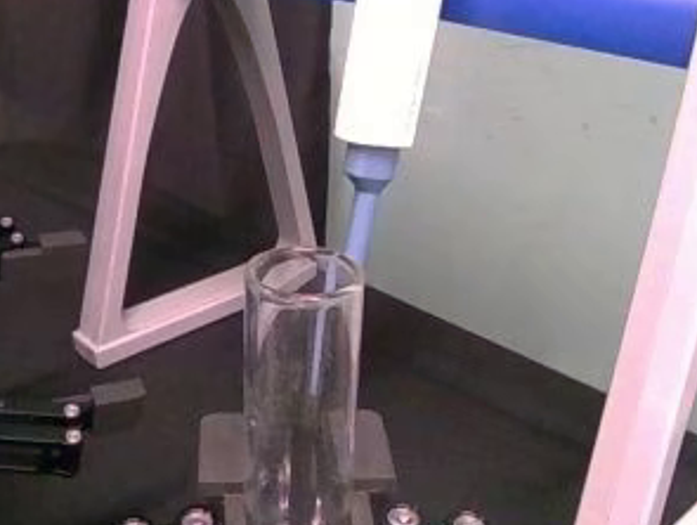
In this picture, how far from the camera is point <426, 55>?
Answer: 325 mm
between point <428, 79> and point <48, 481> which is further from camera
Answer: point <428, 79>
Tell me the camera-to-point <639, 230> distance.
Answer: 786 mm
